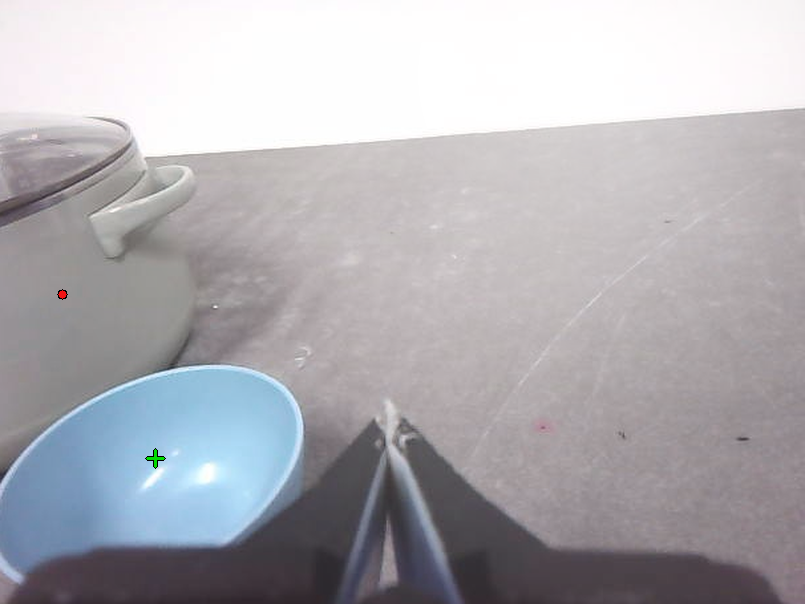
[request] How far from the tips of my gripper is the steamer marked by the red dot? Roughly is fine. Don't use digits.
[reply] Two hundred twenty-five millimetres.
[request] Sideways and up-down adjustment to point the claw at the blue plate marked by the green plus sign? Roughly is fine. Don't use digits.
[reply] One hundred ten millimetres to the left, ninety-three millimetres down.
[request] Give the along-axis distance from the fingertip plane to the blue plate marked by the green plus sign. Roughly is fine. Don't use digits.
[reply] One hundred twenty-six millimetres.
